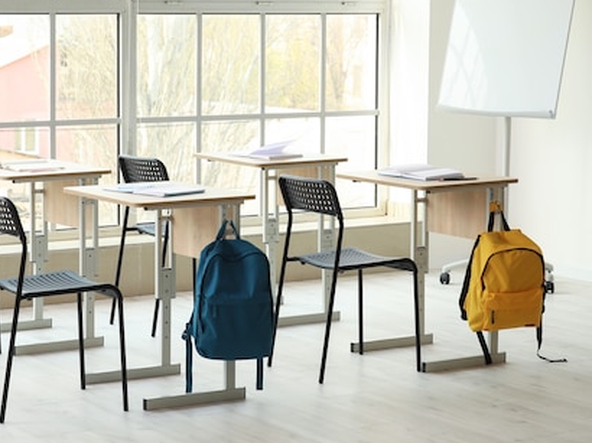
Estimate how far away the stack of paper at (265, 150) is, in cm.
680.5
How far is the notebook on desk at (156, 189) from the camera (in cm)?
545.7
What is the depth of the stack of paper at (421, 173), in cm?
603.9
